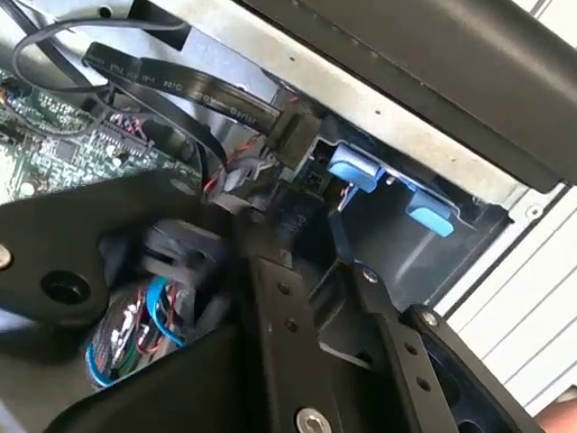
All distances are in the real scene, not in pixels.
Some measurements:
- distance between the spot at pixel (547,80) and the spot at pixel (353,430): 4 in
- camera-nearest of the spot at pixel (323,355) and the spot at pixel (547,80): The spot at pixel (323,355)
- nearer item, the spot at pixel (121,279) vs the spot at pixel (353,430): The spot at pixel (353,430)
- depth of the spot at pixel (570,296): 14 in
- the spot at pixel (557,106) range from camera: 5 in
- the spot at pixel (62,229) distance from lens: 3 in
